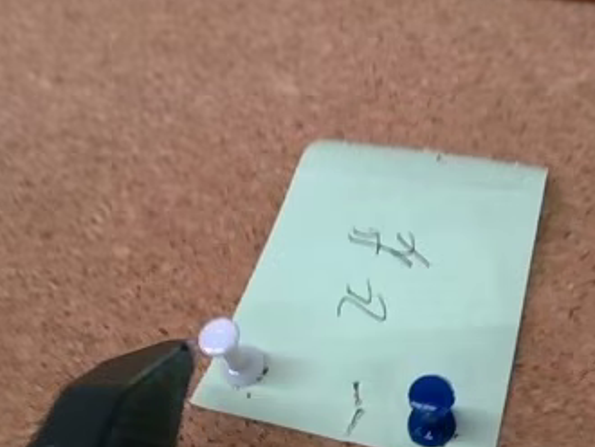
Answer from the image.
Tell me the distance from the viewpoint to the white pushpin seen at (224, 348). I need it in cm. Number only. 11.2
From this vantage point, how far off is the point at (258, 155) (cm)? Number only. 16.4
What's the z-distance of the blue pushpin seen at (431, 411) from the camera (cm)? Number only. 10.0
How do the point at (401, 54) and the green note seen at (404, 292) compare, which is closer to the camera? green note seen at (404, 292)
